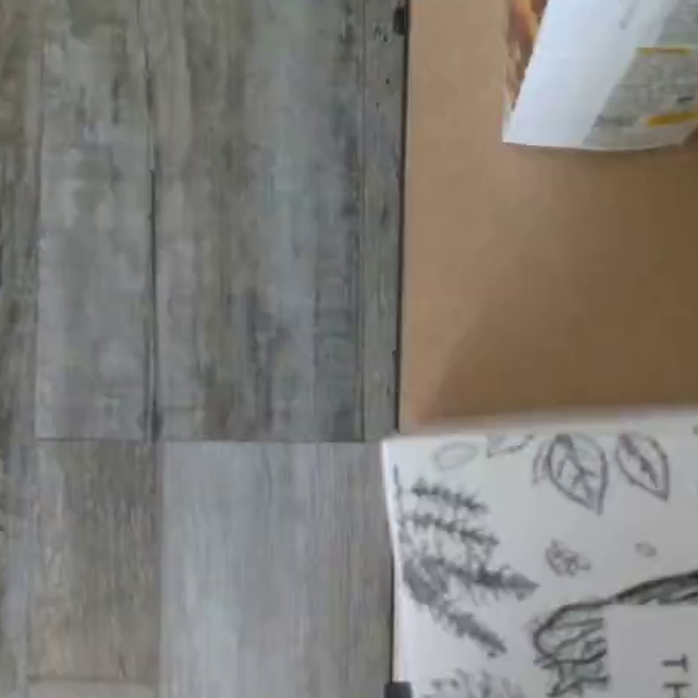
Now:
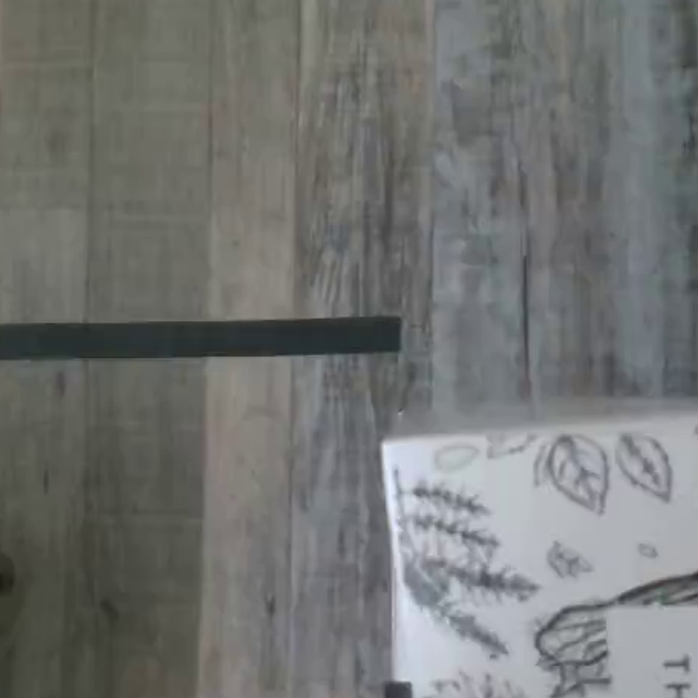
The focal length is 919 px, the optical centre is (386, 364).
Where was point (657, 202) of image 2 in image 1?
[308, 108]
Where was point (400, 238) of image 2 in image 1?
[2, 147]
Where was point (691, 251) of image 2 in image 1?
[347, 168]
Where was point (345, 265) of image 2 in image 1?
out of view
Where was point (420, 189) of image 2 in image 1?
[27, 88]
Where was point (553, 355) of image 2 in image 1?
[185, 292]
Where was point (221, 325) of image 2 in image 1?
out of view
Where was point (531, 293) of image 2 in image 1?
[160, 216]
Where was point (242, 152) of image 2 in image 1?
out of view
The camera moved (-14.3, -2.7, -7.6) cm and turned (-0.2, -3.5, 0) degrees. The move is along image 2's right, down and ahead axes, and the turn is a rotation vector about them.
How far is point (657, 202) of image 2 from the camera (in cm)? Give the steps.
Same point in image 1: (308, 108)
Lens distortion: small
Corrected for the turn = (308, 108) rotated by (0.2, 3.5, 0) degrees = (364, 105)
Parallax in x = 364 - 657 = -293 px
Pixels from centre = 364 - 386 = -22 px
Depth = (focal length * move right - pixels from centre * move ahead) / parallax = (919 * (-14.3) - (-22) * (-7.6)) / (-293) = (-13141.7 - 167.2) / (-293) = -13308.9 / (-293) = 45.4 cm
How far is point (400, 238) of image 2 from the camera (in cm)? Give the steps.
Same point in image 1: (2, 147)
Lens distortion: small
Corrected for the turn = (2, 147) rotated by (0.2, 3.5, 0) degrees = (66, 149)
Parallax in x = 66 - 400 = -334 px
Pixels from centre = 66 - 386 = -320 px
Depth = (focal length * move right - pixels from centre * move ahead) / parallax = (919 * (-14.3) - (-320) * (-7.6)) / (-334) = (-13141.7 - 2432) / (-334) = -15573.7 / (-334) = 46.6 cm
